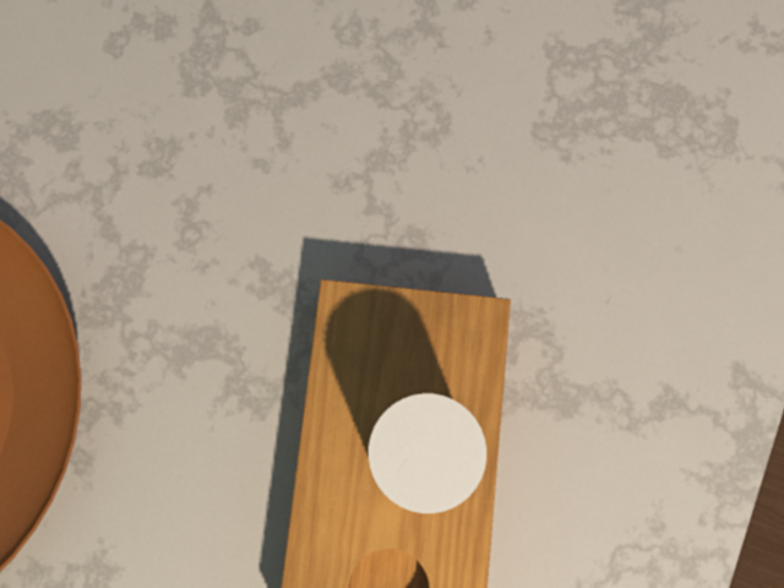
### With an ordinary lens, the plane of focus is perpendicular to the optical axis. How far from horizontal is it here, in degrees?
12°

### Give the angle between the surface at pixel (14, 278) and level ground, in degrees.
23°

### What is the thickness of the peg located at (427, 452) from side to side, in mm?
42 mm

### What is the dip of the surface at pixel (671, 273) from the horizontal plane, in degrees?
0°

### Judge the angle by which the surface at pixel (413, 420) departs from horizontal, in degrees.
0°

